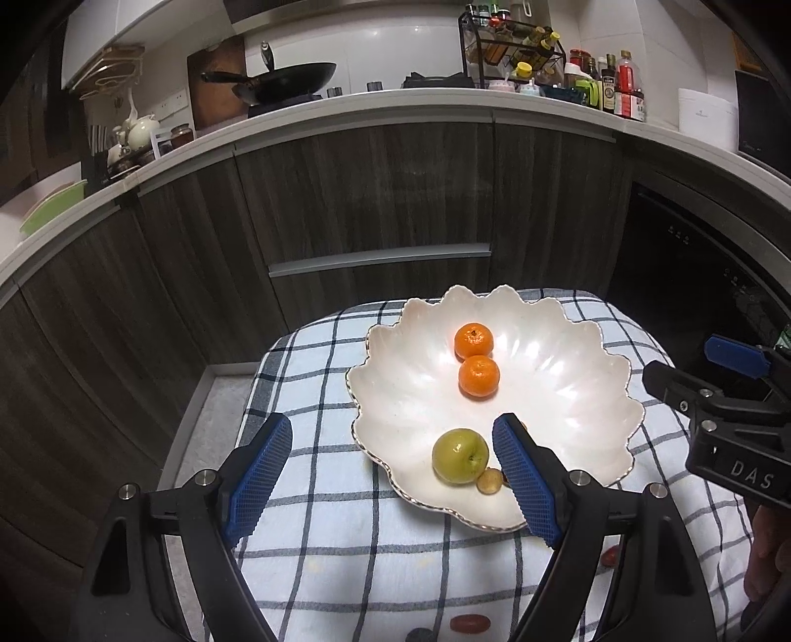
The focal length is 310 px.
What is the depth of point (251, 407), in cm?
31.8
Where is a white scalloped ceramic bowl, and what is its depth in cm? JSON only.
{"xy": [561, 382], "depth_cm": 30.4}
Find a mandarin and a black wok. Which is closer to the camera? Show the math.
Mandarin: at (473, 340), depth ≈ 32.8 cm
Black wok: at (276, 85), depth ≈ 56.7 cm
Compare the depths: 32.8 < 56.7
Closer to the camera: mandarin
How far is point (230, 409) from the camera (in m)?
0.93
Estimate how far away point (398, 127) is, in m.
0.53
